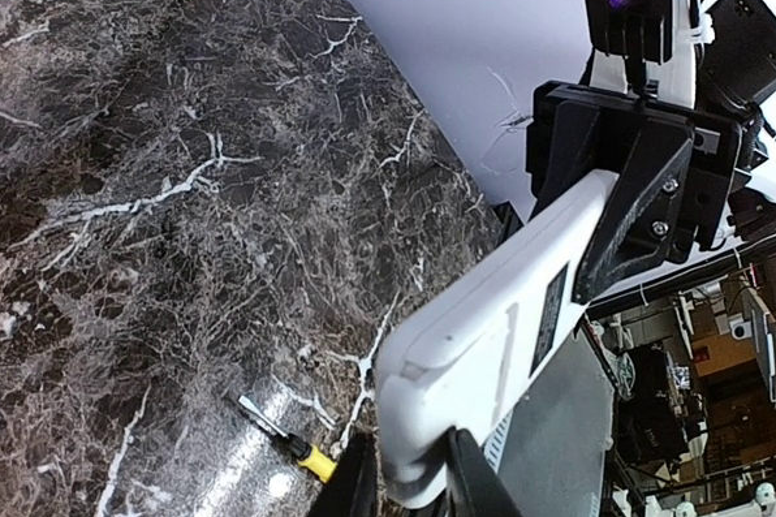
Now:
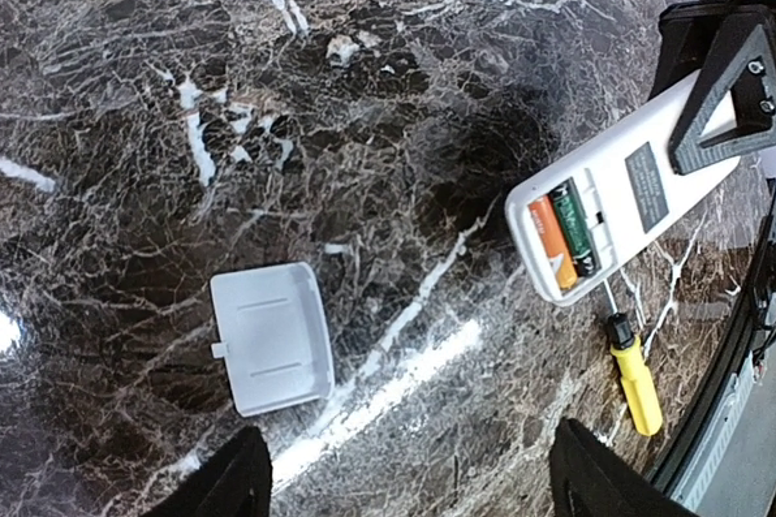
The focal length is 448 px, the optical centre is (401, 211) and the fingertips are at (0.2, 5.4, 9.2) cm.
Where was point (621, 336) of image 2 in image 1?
[296, 452]
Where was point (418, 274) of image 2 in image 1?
[103, 466]
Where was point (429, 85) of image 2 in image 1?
[72, 325]
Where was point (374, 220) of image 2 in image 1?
[61, 442]
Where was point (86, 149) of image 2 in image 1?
out of view
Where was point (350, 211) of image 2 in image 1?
[45, 441]
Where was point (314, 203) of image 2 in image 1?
[21, 444]
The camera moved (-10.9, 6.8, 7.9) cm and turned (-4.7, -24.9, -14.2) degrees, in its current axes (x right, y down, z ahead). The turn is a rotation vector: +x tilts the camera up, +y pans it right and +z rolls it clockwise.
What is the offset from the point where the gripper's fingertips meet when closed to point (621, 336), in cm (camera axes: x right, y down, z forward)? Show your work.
In image 1: (296, 452)
Lens distortion: too large to triangulate
Estimated depth ≈ 22.8 cm
Right of the camera ≈ 12.5 cm
Down from the camera ≈ 7.1 cm
From the fingertips = (right, down, depth) − fingertips = (12.5, 7.1, 22.8) − (0.2, 5.4, 9.2) = (12.3, 1.7, 13.6) cm
Between the fingers? no
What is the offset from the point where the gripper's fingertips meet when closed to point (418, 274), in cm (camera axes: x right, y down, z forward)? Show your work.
In image 1: (103, 466)
Lens distortion: too large to triangulate
Estimated depth ≈ 18.0 cm
Right of the camera = (x − centre x) × depth ÷ focal length = (418 − 401) × 18.0 ÷ 448 = 0.7 cm
Down from the camera = (y − centre y) × depth ÷ focal length = (274 − 211) × 18.0 ÷ 448 = 2.5 cm
From the fingertips = (right, down, depth) − fingertips = (0.7, 2.5, 18.0) − (0.2, 5.4, 9.2) = (0.5, -2.9, 8.8) cm
Between the fingers? no
